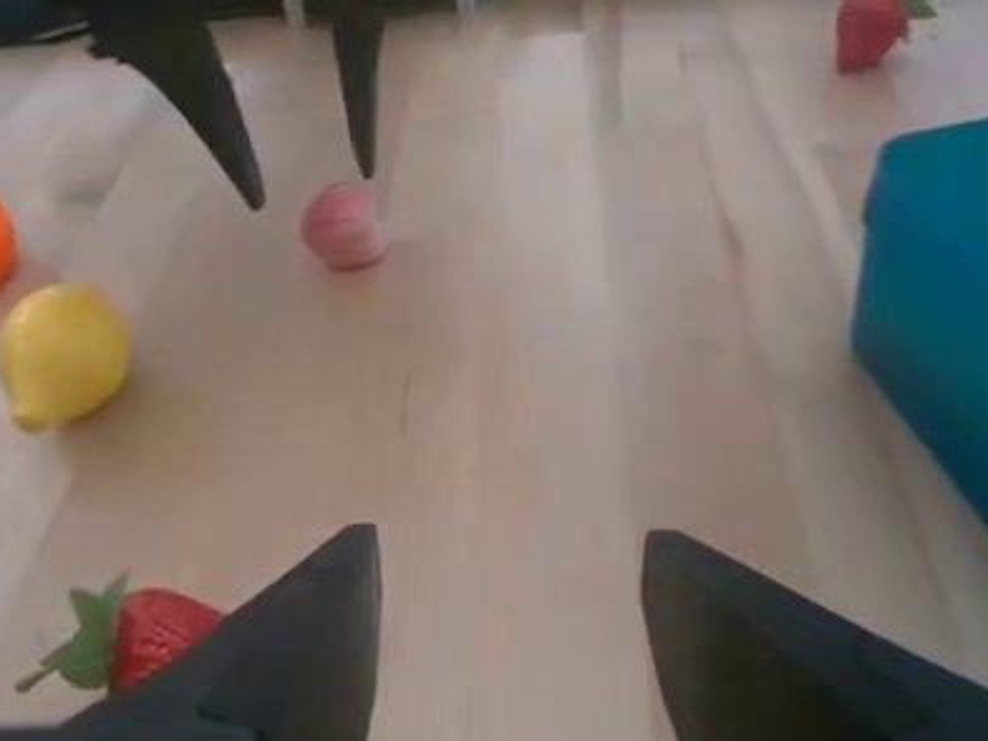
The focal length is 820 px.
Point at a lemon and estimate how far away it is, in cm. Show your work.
Position in the image: (61, 336)
Edge pixels: (43, 291), (83, 413)
Apparent span = √((83 - 43)² + (413 - 291)²) = 128 px
True span ≈ 4.5 cm
Distance = focal length × true span / apparent span = 820 × 4.5 / 128 = 28.8 cm
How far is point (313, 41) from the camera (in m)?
0.495
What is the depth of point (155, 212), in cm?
38.9
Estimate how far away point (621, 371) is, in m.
0.288
